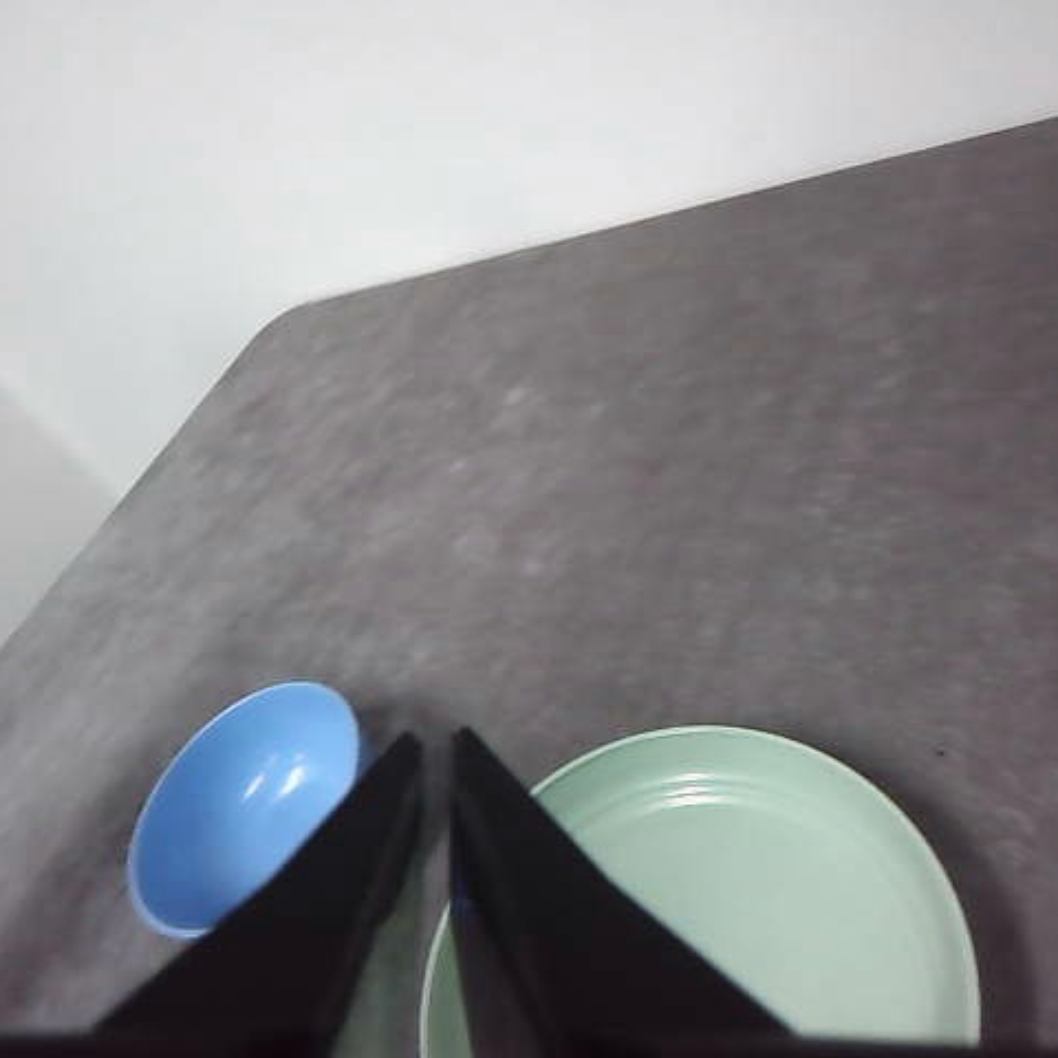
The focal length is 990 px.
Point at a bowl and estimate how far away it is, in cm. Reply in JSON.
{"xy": [245, 803], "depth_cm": 54.0}
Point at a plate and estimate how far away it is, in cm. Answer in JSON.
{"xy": [735, 891], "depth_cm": 38.1}
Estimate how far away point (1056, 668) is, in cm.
37.7
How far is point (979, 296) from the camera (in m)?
0.534
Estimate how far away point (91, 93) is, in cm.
94.3
